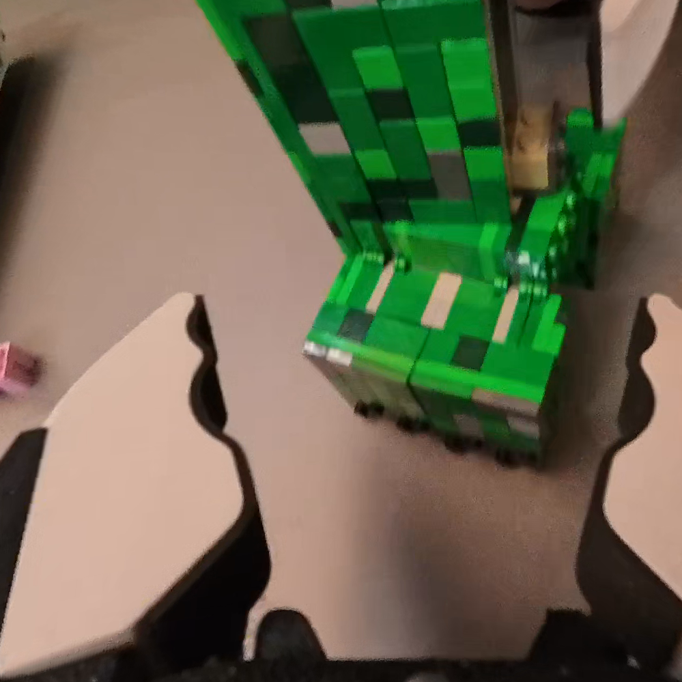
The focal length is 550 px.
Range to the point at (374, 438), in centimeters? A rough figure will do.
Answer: 18 cm, roughly.
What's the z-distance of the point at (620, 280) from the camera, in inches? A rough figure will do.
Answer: The camera is 7 in from the point at (620, 280).
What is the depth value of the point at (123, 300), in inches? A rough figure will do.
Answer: Its depth is about 10 in.
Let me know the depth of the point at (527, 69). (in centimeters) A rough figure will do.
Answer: Around 23 cm.
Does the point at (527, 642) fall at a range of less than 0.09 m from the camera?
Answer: No
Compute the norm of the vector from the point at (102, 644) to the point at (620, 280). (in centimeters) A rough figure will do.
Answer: It's about 17 cm.
